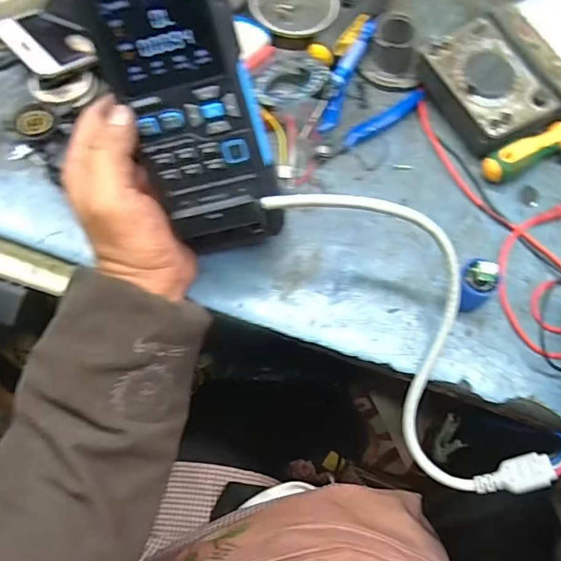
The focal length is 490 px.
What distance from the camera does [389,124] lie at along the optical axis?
1.451 feet

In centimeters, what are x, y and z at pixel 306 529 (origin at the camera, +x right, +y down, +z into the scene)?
(2.0, 19.4, 36.3)

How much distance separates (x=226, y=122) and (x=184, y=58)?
4.4cm

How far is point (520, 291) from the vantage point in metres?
0.38

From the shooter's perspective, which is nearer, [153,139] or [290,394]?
[153,139]

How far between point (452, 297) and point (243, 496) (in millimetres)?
323

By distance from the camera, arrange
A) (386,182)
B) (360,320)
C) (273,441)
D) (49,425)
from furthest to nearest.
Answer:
(273,441)
(386,182)
(360,320)
(49,425)

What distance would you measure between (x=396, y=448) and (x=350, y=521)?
0.67 metres

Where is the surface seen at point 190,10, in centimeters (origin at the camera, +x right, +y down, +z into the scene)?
(-5.2, -15.7, 30.5)

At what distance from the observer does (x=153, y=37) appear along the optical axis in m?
0.32

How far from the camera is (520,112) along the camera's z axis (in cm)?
40.7

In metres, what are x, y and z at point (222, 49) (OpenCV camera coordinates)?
(-0.034, -0.141, 0.316)

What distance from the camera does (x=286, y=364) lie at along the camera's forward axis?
111.5cm

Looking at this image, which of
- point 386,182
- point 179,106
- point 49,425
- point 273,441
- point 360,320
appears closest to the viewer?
point 49,425

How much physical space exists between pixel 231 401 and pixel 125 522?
708 millimetres

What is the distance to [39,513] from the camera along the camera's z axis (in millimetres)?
285

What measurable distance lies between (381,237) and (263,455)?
0.75m

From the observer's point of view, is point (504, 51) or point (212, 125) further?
point (504, 51)

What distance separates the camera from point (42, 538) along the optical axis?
0.28 m

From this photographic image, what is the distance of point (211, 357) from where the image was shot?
112.5cm

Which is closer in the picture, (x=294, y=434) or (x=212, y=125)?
(x=212, y=125)

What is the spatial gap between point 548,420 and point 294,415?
753 mm

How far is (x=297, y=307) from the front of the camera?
1.268ft
